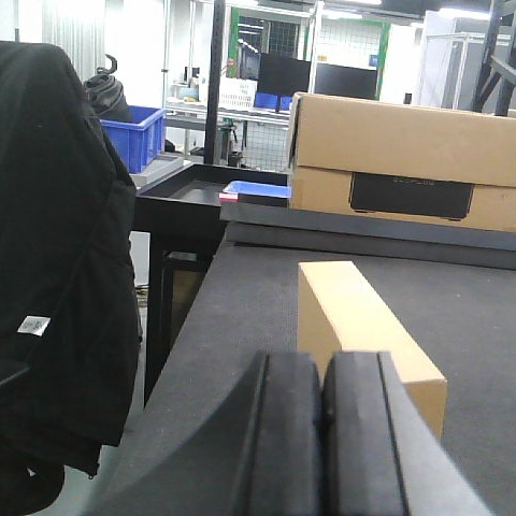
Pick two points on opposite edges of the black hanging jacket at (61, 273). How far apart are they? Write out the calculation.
Actual span ≈ 77.3 cm
Edge pixels: (61, 49), (61, 490)
Apparent span = 490 − 49 = 441 px
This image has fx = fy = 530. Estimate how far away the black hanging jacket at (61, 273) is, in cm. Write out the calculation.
Depth = focal length × actual span ÷ apparent span = 530 × 77.3 ÷ 441 = 92.9 cm
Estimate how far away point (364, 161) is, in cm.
101.2
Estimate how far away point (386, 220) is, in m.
1.02
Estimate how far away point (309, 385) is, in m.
0.09
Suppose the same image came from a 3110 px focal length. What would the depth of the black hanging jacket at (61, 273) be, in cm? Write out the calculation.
Depth = focal length × actual span ÷ apparent span = 3110 × 77.3 ÷ 441 = 545.1 cm
